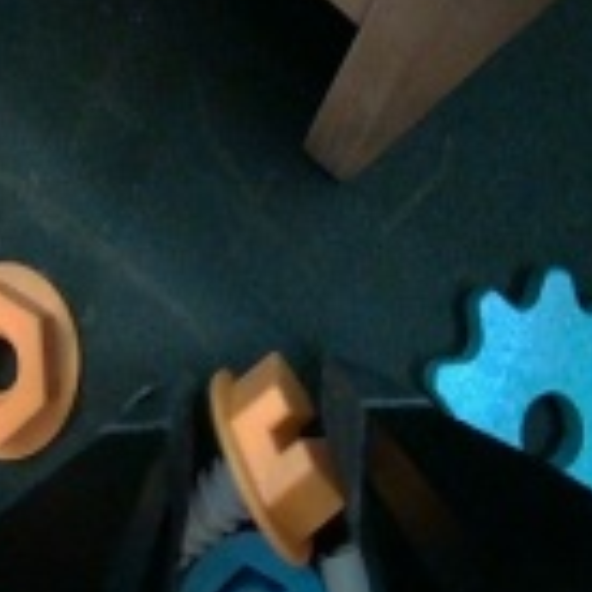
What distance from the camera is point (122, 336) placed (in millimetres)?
126

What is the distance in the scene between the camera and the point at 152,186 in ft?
0.417

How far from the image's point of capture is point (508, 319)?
136 millimetres

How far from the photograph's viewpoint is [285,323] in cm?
13.0

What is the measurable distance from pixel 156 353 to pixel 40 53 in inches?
1.91

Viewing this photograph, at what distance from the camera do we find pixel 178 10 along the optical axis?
0.420ft

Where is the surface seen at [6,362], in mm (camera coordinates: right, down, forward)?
(-56, 10, 124)

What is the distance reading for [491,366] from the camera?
0.445 ft

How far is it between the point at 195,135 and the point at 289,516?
0.183 feet

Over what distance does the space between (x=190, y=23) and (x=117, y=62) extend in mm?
15

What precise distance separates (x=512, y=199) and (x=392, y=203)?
0.95 inches

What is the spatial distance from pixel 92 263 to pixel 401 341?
61 millimetres

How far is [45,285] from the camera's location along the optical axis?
123mm

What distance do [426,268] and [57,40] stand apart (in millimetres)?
79

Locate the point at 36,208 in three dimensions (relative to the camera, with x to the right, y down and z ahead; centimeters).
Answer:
(-5.0, -1.3, 12.5)

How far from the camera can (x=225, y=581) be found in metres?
0.119

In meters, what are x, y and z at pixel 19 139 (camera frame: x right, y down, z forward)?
(-0.053, -0.023, 0.125)

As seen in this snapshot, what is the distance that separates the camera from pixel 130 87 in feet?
0.416
